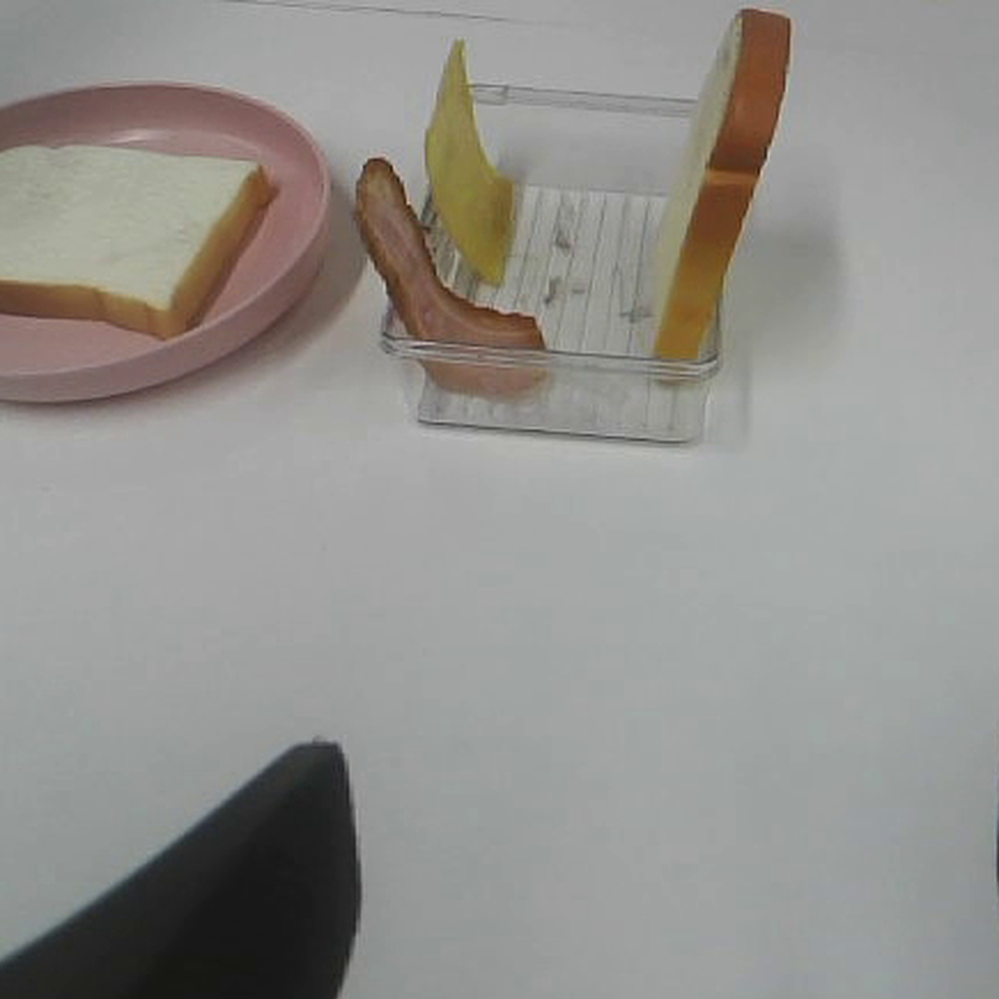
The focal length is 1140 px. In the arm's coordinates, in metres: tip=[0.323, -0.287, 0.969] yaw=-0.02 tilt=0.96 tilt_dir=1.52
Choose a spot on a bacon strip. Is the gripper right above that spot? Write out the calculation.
Bacon strip: pixel (435, 315)
Spot straight below the gripper: below the picture
Error right in the picture ~ -0.075 m
Error up in the picture ~ 0.283 m
Picture right, in the arm's axes = (cos(yaw), sin(yaw)) = (cos(-0.02), sin(-0.02)) = (1.000, -0.020)
Picture up, in the arm's axes = (-sin(yaw), cos(yaw)) = (0.020, 1.000)
Move = error right * picture right + error up * picture up = -0.075 * (1.000, -0.020) + 0.283 * (0.020, 1.000) = (-0.069, 0.284) m
New position = tip + move = (0.323, -0.287) + (-0.069, 0.284) = (0.254, -0.003) m
Distance to move = sqrt((-0.069)**2 + 0.284**2) = 0.292 m
Lined up (within 0.02 m)? 0.292 >= 0.02, so no
